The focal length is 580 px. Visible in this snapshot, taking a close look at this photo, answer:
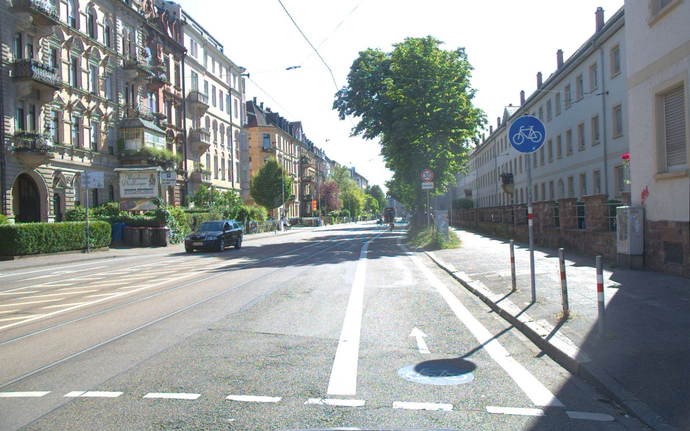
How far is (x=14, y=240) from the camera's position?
23.3 metres

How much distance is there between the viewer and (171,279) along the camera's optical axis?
50.8 ft

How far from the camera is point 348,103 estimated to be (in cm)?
4015

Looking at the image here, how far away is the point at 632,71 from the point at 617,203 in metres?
3.39

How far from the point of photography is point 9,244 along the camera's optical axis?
2330 cm

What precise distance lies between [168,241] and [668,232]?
1153 inches

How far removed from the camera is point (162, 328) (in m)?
8.41

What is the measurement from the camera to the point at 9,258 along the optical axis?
23.3m

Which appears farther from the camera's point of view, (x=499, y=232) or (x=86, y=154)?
(x=86, y=154)

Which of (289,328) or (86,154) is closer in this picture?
(289,328)

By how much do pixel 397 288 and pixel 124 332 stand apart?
5.77 metres

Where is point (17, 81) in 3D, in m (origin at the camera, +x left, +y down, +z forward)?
(17.89, -6.68, 31.21)

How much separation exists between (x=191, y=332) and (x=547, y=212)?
55.3 feet

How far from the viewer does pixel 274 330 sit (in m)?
8.09

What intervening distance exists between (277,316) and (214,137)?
187 ft

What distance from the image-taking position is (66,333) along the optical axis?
834cm

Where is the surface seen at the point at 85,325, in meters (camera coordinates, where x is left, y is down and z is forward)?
(4.11, 1.68, 9.00)

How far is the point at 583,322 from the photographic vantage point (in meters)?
7.62

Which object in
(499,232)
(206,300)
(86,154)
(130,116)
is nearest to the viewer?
(206,300)

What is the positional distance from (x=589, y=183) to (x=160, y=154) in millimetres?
29850

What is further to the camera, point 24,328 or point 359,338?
point 24,328

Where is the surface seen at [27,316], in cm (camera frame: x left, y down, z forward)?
(560, 172, 1005)

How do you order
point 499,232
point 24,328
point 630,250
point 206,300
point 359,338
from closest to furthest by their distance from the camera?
point 359,338 → point 24,328 → point 206,300 → point 630,250 → point 499,232
